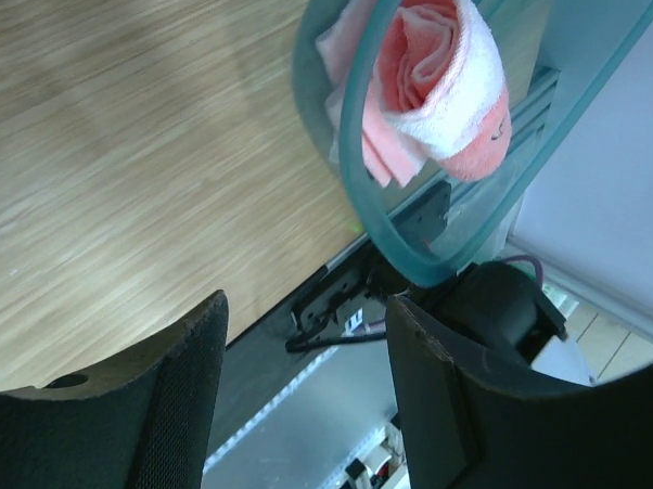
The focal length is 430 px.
Is the spot at pixel (214, 167) farther from the camera than the spot at pixel (496, 15)? Return JSON.
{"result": false}

At what distance from the camera does the spot at pixel (594, 5) appear? I need it in cm. Return JSON.
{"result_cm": 42.3}

How far from the camera would you say the spot at pixel (538, 193) is? I need it in cm. Return JSON.
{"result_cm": 60.5}

